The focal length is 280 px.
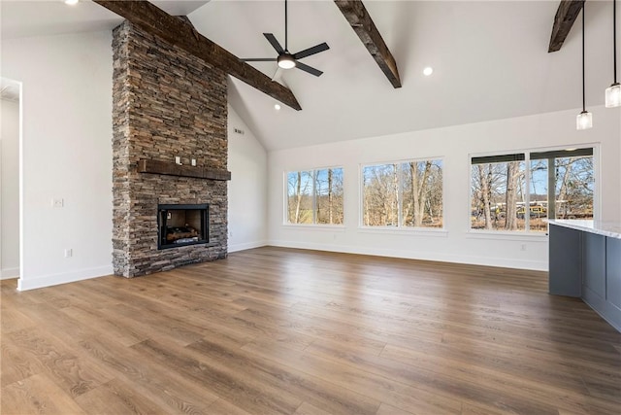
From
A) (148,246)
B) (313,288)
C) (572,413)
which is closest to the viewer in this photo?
(572,413)

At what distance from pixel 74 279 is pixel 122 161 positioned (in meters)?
1.94

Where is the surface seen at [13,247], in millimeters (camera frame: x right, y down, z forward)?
(-4791, 641, 4559)

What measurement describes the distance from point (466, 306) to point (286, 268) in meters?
2.91

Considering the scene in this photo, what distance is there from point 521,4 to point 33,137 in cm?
692

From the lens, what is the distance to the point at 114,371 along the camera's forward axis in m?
1.96

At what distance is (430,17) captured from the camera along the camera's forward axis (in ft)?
14.0

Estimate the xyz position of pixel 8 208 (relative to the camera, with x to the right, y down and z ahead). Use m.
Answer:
(-4.81, 0.02, 4.50)

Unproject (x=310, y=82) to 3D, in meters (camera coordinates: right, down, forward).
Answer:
(0.01, -2.59, 5.86)

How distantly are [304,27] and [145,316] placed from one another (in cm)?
492

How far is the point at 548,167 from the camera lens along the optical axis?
505cm

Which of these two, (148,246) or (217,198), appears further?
(217,198)

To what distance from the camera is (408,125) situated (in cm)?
604

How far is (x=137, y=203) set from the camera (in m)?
4.62

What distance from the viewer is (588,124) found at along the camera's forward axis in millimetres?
3320

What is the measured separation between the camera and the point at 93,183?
4562mm

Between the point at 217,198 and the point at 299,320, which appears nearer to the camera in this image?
the point at 299,320

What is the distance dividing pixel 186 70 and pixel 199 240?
3307 millimetres

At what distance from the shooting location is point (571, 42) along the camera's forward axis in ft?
13.2

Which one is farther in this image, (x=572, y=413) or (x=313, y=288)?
(x=313, y=288)

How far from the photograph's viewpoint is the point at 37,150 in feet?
13.1

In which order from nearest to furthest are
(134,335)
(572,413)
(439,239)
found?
(572,413) → (134,335) → (439,239)

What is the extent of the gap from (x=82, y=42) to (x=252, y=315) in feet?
16.4
